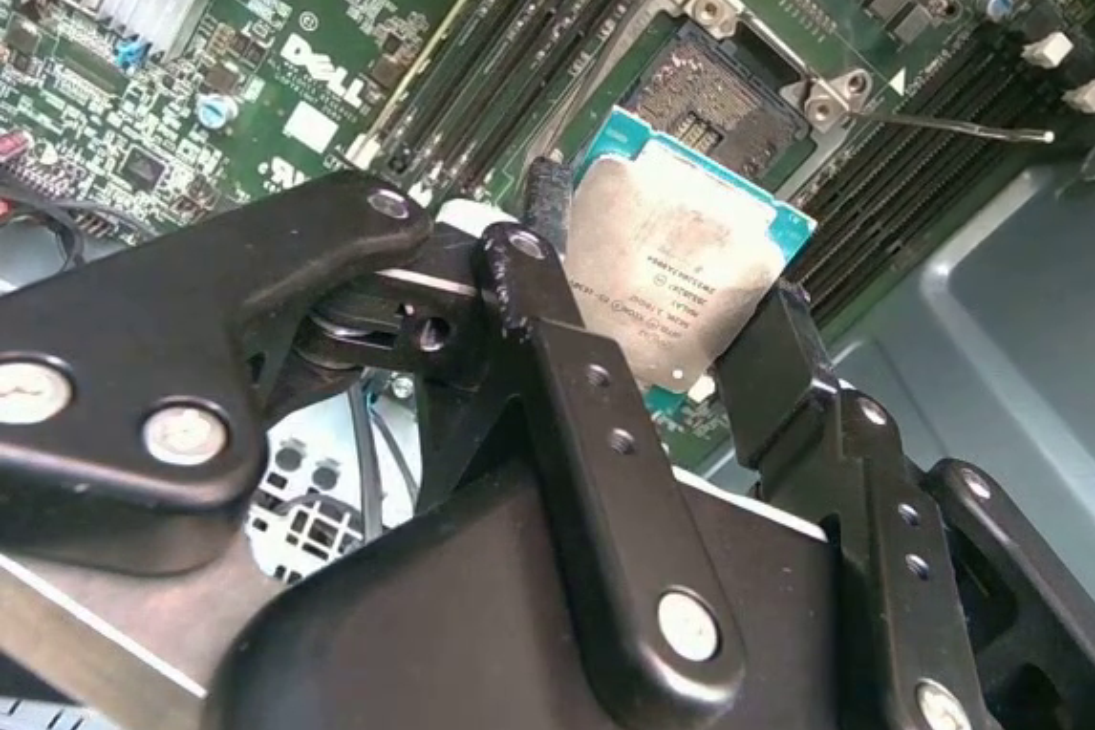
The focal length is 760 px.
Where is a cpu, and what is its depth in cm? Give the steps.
Location: (685, 279)
Endpoints: (571, 191), (744, 324)
Size in pixels = sqrt((744 - 571)**2 + (324 - 191)**2) = 218 px
True size ~ 4.3 cm
Depth = focal length * true size / size in pixels = 760 * 4.3 / 218 = 15.0 cm
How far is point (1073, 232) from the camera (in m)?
0.221
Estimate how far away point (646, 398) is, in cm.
16.0
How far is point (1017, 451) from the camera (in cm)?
19.2
